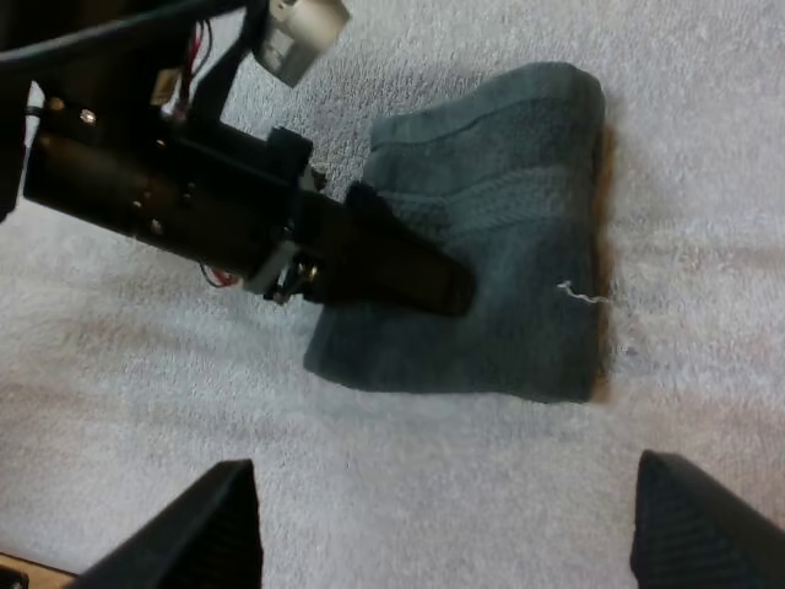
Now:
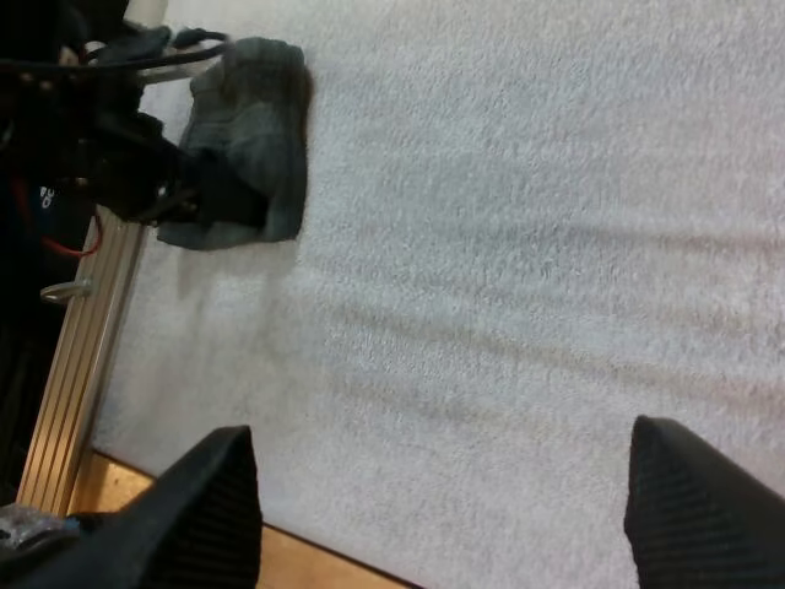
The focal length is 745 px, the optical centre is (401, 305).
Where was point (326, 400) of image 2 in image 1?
[132, 429]
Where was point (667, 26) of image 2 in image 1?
[451, 46]
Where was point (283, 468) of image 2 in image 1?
[87, 505]
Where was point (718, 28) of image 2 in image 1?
[495, 49]
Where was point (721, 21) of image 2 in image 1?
[498, 42]
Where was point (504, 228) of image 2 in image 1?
hidden
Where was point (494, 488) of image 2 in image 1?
[308, 504]
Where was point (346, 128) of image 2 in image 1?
hidden
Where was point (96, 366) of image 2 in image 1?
out of view
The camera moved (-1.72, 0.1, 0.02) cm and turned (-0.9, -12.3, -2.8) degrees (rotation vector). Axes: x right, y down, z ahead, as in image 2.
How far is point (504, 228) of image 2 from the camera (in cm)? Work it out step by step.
Match in image 1: hidden, so can't triangulate
Depth: about 41.3 cm
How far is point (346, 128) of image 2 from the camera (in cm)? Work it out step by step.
Match in image 1: hidden, so can't triangulate
Depth: about 51.7 cm
